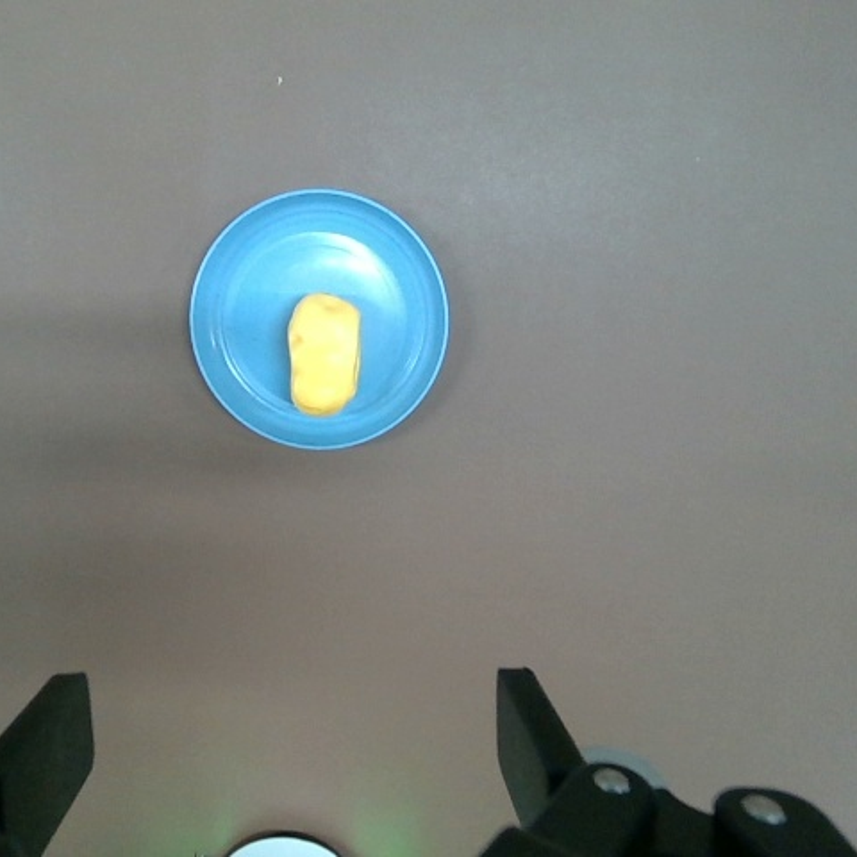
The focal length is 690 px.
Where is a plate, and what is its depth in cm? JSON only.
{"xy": [306, 241], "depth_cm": 52.8}
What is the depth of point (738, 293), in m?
0.53
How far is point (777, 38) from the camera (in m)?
0.48
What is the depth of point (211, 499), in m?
0.59
